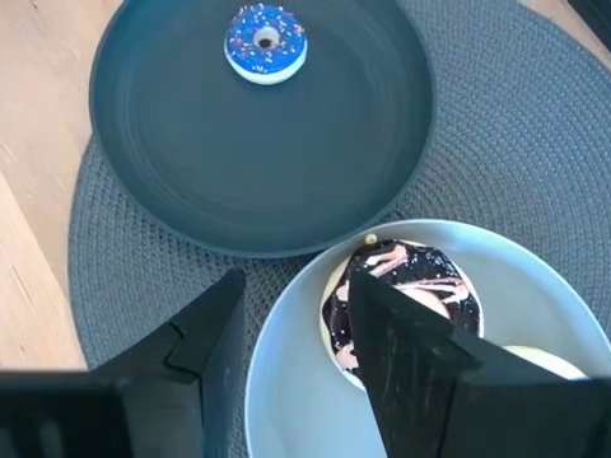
**Question:** To push the dark plate at pixel column 149, row 180 off the nearer of the photo's left and right edges, which side of it do I poke, left or right?
(A) left
(B) right
**Answer:** (B)

**Question:** For a person standing where the camera is and facing the same way, which hand, left or right, is farther from the white plate at pixel column 568, row 293?
(A) left
(B) right
**Answer:** (A)

